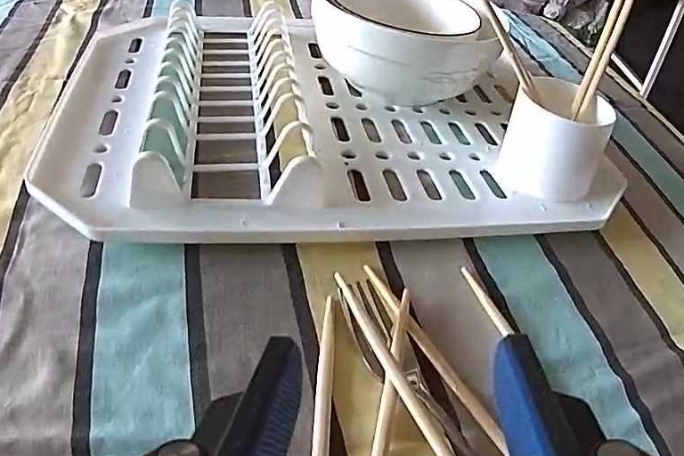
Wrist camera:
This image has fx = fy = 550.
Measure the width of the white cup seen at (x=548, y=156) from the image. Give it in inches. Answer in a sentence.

A grasp on the white cup seen at (x=548, y=156) requires a jaw opening of about 2.5 inches.

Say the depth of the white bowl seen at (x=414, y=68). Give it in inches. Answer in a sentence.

The scene depth at the white bowl seen at (x=414, y=68) is 14.3 inches.

